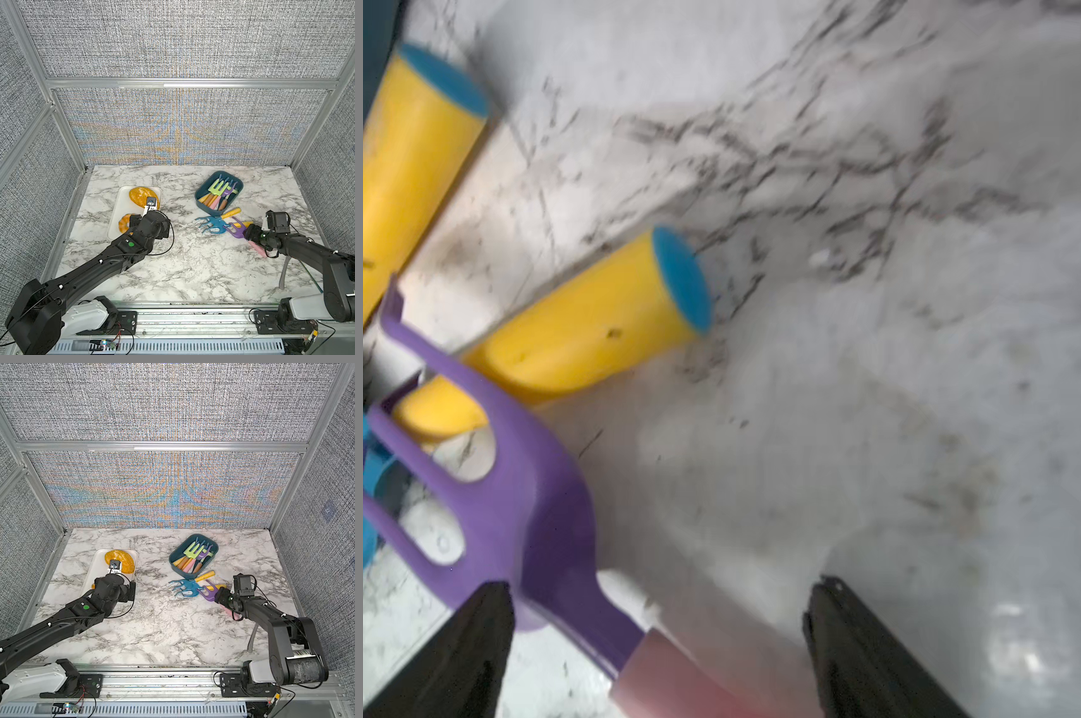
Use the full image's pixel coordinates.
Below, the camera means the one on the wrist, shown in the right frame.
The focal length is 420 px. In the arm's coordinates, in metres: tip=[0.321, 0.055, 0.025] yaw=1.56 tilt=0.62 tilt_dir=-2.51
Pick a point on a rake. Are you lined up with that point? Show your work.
Rake: pixel (520, 500)
Spot straight below the gripper: (687, 577)
Offset right in the picture ≈ -0.032 m
Offset up in the picture ≈ 0.021 m
Picture right, in the arm's axes = (cos(yaw), sin(yaw)) = (cos(1.56), sin(1.56)) = (0.011, 1.000)
Picture up, in the arm's axes = (-sin(yaw), cos(yaw)) = (-1.000, 0.011)
Move = offset right * picture right + offset up * picture up = -0.032 * (0.011, 1.000) + 0.021 * (-1.000, 0.011) = (-0.021, -0.032) m
New position = tip + move = (0.321, 0.055) + (-0.021, -0.032) = (0.300, 0.023) m
Length of the move = sqrt((-0.021)^2 + (-0.032)^2) = 0.038 m
Lined up (within 0.02 m)? 0.038 >= 0.02, so no
